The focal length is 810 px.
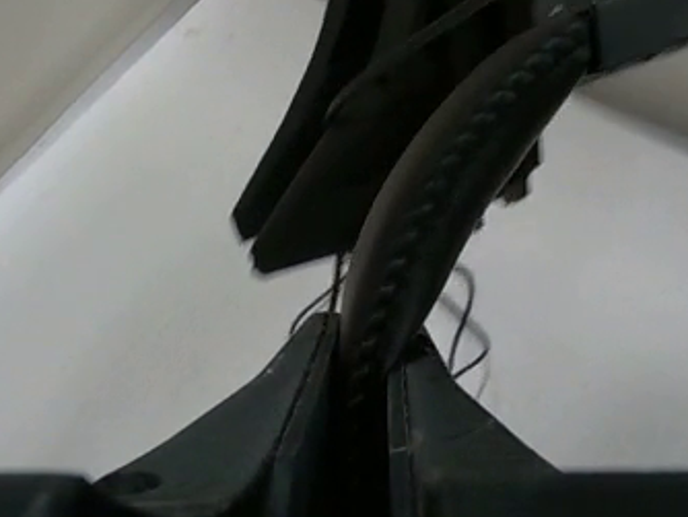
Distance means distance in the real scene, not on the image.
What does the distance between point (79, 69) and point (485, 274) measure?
1.436 feet

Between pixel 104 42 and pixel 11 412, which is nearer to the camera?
pixel 11 412

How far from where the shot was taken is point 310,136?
0.922 ft

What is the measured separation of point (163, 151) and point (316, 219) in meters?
0.508

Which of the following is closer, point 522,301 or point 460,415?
point 460,415

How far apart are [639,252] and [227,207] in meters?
0.356

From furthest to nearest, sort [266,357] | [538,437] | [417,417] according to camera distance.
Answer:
[266,357] → [538,437] → [417,417]

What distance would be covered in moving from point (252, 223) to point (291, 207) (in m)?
0.027

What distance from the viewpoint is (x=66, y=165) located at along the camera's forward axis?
746 millimetres

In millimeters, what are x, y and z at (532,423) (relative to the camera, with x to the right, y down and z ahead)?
(142, 123, 595)

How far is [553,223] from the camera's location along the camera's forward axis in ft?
2.237

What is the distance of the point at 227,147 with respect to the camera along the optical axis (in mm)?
746

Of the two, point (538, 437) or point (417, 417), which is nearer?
point (417, 417)

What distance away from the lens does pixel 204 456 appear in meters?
0.084

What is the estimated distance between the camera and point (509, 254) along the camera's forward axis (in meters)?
0.669

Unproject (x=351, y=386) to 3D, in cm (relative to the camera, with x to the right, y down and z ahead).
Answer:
(0.1, 1.8, 11.3)

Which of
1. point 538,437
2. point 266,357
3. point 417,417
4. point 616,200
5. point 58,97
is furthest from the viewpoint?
point 58,97

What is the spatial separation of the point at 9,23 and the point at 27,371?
29.3 centimetres

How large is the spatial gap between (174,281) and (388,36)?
456 mm

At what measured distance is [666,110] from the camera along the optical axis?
28.60 inches

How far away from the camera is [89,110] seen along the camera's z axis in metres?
0.779

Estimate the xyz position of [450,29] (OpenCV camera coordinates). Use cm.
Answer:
(3.1, -6.7, 23.3)

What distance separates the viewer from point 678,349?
2.020 feet
